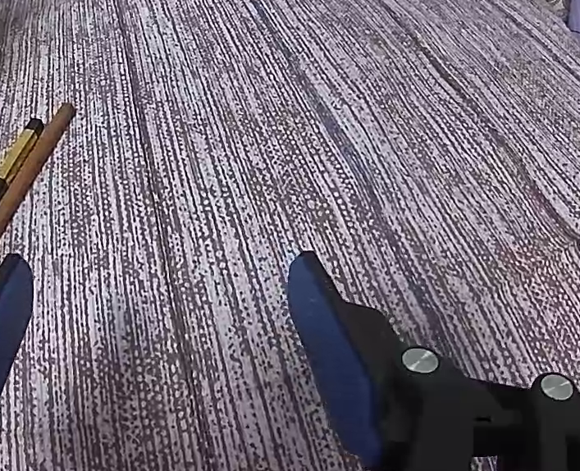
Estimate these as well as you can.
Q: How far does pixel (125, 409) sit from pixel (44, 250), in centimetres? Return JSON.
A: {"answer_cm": 7.5}
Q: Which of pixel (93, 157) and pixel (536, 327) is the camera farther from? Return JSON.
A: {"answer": "pixel (93, 157)"}
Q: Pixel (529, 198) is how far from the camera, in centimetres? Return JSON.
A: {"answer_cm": 20.5}
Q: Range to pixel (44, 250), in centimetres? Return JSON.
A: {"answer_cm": 18.3}
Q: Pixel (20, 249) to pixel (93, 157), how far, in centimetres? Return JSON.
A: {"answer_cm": 5.6}
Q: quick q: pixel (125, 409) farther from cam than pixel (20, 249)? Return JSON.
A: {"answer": false}
